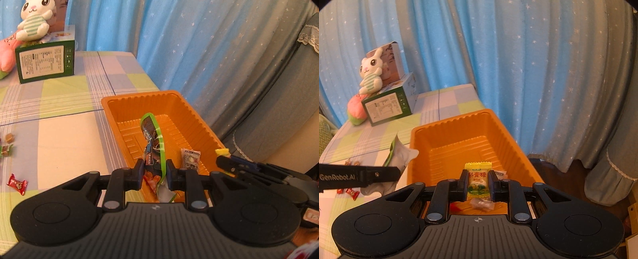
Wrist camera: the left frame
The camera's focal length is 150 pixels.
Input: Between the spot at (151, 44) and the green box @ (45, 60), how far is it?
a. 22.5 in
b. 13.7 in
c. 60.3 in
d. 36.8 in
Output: a. 22.5 in
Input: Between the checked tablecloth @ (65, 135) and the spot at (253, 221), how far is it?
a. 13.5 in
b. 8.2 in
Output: a. 13.5 in
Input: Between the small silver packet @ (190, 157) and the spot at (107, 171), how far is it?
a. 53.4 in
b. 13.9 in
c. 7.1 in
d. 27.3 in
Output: c. 7.1 in
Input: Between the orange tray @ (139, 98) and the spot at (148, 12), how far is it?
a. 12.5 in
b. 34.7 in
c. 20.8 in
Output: c. 20.8 in
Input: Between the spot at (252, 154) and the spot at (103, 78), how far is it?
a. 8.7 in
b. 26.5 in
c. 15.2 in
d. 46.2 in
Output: d. 46.2 in
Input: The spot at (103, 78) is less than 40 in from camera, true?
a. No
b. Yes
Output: b. Yes
